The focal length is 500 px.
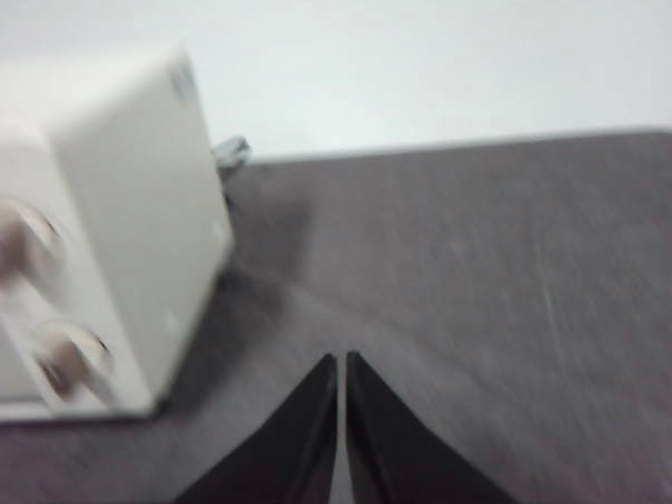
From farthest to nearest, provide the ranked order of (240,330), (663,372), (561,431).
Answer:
1. (240,330)
2. (663,372)
3. (561,431)

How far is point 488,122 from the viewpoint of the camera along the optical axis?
66.6cm

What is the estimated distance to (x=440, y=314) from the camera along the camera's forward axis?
0.379 meters

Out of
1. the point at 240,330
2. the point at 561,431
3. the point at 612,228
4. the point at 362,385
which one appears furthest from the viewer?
the point at 612,228

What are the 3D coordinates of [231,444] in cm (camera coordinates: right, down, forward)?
(-6.1, 11.3, 29.7)

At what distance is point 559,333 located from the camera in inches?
13.83

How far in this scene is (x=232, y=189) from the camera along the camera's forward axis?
61.0 cm

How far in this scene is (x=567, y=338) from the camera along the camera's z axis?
34.6 centimetres

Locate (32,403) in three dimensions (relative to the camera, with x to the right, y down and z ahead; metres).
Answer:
(-0.178, 0.089, 0.297)

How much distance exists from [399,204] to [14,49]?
1.698ft

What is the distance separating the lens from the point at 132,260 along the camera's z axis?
0.270 m

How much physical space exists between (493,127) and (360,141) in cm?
17.9

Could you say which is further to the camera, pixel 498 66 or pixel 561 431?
pixel 498 66

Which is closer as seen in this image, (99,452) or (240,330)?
(99,452)

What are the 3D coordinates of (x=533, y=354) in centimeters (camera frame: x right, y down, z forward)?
(13.2, 6.9, 33.6)

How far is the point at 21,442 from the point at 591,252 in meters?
0.444

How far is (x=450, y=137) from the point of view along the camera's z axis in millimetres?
681

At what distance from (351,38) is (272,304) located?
379mm

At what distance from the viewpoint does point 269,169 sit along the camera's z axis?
25.72 inches

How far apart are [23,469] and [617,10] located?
711 millimetres

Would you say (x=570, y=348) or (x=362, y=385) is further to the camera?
(x=570, y=348)

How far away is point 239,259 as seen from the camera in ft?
1.548

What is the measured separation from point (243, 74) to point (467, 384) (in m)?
0.494
